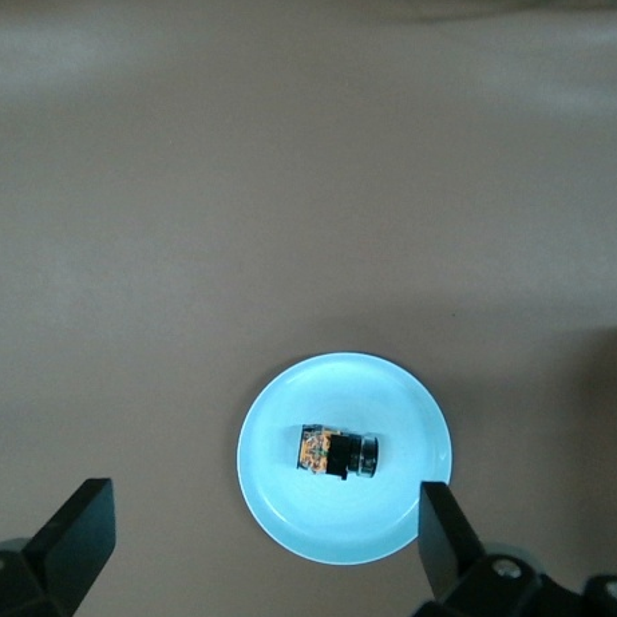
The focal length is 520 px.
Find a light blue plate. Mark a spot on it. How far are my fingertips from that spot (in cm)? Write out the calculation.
Where the fingertips would meet: pixel (266, 509), depth ≈ 16.4 cm
Light blue plate: pixel (331, 521), depth ≈ 46.4 cm
Ahead = object depth - fingertip depth = 46.4 - 16.4 = 30.0 cm
Right of the fingertips ≈ 4.0 cm
Down from the fingertips ≈ 12.4 cm
Distance = √(ahead² + right² + down²) = √(30.0² + 4.0² + 12.4²) = 32.7 cm
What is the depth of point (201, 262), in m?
0.46
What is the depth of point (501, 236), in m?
0.46
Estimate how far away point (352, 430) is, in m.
0.46
